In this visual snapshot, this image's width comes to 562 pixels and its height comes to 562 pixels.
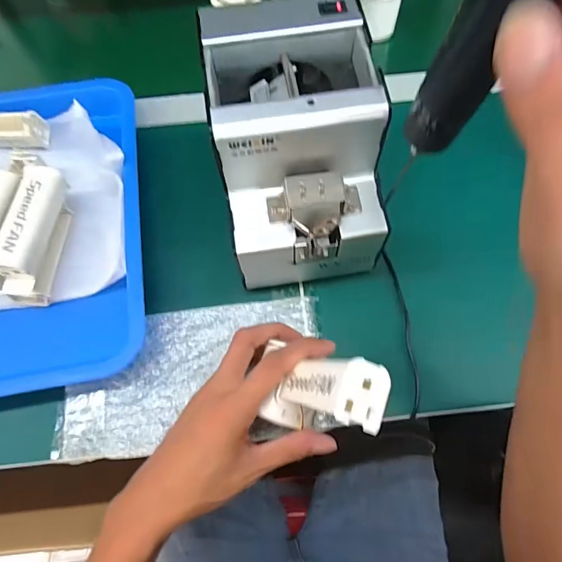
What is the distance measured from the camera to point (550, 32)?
133mm

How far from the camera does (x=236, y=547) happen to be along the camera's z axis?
0.437m

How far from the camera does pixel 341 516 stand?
0.495m

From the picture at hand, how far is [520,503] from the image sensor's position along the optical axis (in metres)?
0.250

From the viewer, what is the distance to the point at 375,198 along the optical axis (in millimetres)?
328

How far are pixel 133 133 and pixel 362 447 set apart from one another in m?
0.495

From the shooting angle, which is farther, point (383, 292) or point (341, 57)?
point (383, 292)

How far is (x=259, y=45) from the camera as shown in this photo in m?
0.316

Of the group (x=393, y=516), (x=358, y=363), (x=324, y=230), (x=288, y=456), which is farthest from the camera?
(x=393, y=516)

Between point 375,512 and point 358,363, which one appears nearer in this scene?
point 358,363

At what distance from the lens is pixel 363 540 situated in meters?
0.462

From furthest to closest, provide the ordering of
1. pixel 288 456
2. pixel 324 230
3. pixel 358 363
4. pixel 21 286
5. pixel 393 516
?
1. pixel 393 516
2. pixel 21 286
3. pixel 324 230
4. pixel 288 456
5. pixel 358 363

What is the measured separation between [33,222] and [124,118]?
0.151 metres

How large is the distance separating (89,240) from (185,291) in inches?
4.26

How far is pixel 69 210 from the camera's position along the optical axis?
41.6cm

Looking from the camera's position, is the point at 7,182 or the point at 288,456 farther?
the point at 7,182

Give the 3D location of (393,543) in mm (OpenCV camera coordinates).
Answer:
(132, 307, 448)

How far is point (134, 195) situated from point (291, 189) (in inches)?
6.84

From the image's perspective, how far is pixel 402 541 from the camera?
1.472ft

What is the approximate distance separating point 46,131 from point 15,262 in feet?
0.631

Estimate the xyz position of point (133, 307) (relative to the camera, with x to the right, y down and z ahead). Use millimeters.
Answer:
(-124, 23, 341)

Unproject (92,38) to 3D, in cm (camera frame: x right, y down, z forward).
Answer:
(-63.5, -81.4, 142.6)

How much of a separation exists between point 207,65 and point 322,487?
0.512 metres
